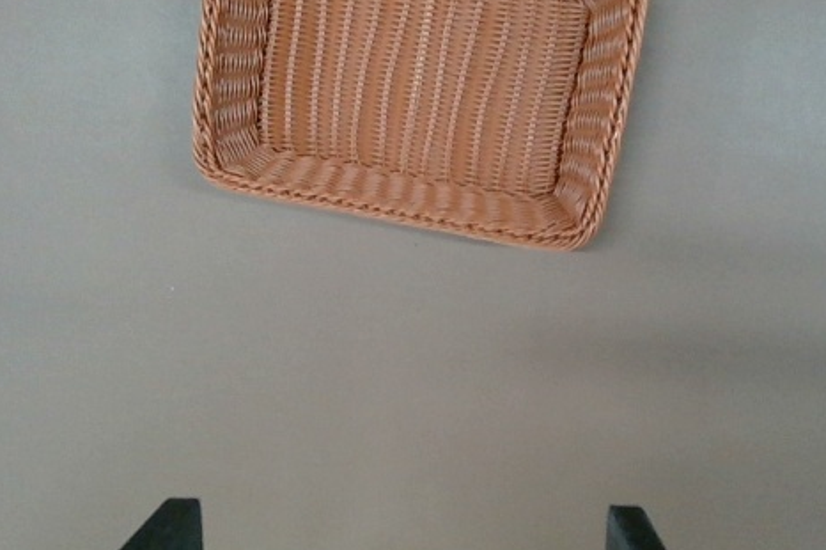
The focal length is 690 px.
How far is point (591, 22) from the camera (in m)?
0.579
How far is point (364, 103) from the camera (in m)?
0.605
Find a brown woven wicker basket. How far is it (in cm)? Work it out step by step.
Position in the image: (417, 62)
Endpoints: (203, 22), (626, 102)
Size in the image = √((626 - 203)² + (102 - 22)²) = 430 px
Physical size ≈ 34.0 cm
Distance from the camera = focal length × physical size / size in the image = 690 × 34.0 / 430 = 54.6 cm
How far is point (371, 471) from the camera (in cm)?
68.0
